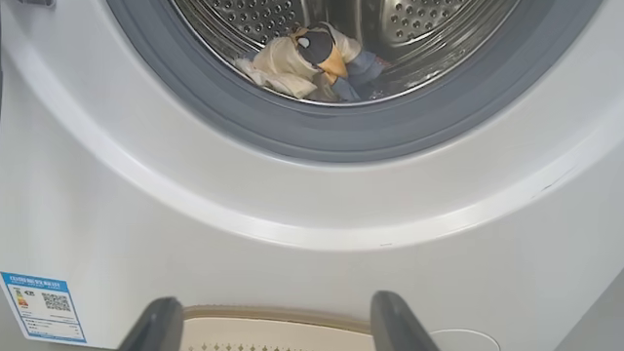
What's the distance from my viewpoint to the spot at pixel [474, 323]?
Roughly 46.3 cm from the viewpoint.

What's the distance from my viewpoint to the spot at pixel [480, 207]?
Roughly 39.1 cm from the viewpoint.

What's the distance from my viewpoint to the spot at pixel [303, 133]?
Roughly 36.9 cm from the viewpoint.

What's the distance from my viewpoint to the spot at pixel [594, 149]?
Roughly 35.5 cm from the viewpoint.

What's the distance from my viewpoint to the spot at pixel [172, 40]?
Roughly 32.2 cm from the viewpoint.

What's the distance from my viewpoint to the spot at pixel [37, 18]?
Roughly 30.8 cm from the viewpoint.

